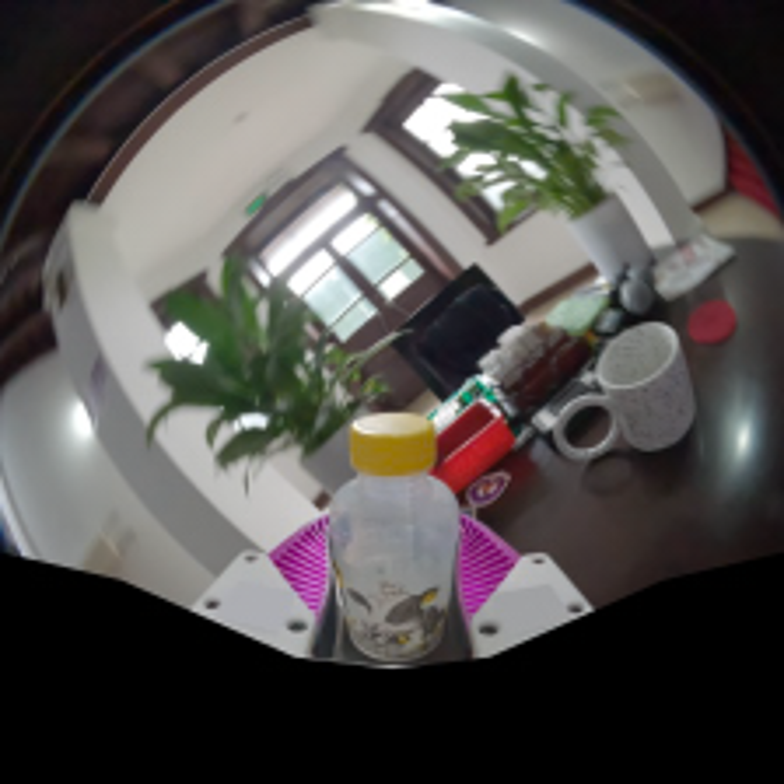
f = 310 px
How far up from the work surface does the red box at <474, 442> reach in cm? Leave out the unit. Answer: 5.2
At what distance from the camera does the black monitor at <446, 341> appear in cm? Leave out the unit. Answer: 94.1
